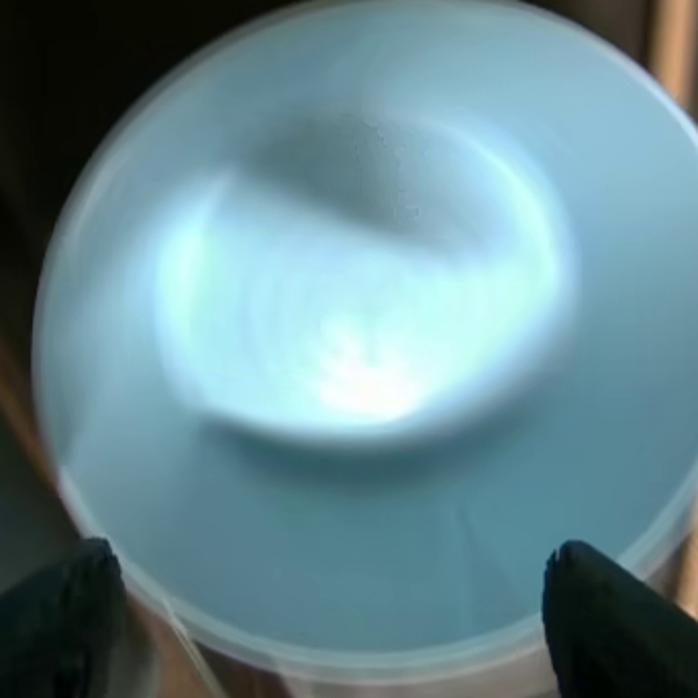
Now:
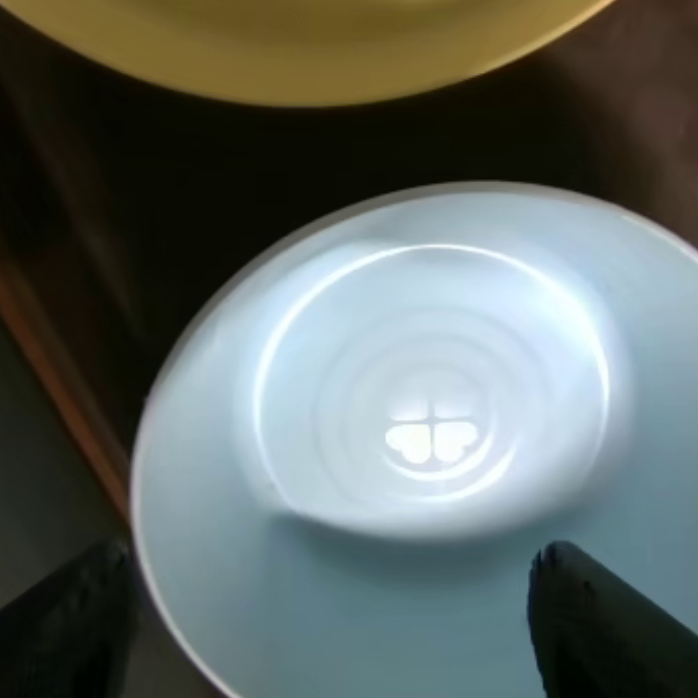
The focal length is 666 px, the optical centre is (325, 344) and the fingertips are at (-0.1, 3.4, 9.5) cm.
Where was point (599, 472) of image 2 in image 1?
[545, 358]
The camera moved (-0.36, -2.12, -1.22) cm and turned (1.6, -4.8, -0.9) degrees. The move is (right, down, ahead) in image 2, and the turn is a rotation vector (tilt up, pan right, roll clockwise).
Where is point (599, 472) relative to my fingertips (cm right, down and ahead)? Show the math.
Same point in image 1: (545, 358)
Lens distortion: small
Corrected for the turn = (545, 358) rotated by (-1.6, 4.8, 0.9) degrees = (609, 381)
Disparity in y = 381 − 472 = -91 px
Pixels from centre = 381 − 344 = 37 px
Depth = (focal length × move down − pixels from centre × move ahead) ÷ disparity = (666 × (-2.12) − 37 × (-1.22)) ÷ (-91) = (-1411.92 − (-45.14)) ÷ (-91) = -1366.78 ÷ (-91) = 15.0 cm
Right of the camera = (x − centre x) × depth ÷ focal length = (599 − 325) × 15.0 ÷ 666 = 6.2 cm
Down from the camera = (y − centre y) × depth ÷ focal length = (472 − 344) × 15.0 ÷ 666 = 2.9 cm
From the fingertips = (right, down, depth) − fingertips = (6.2, 2.9, 15.0) − (-0.1, 3.4, 9.5) = (6.3, -0.5, 5.5) cm
Would closing now pinch that exact spot? no
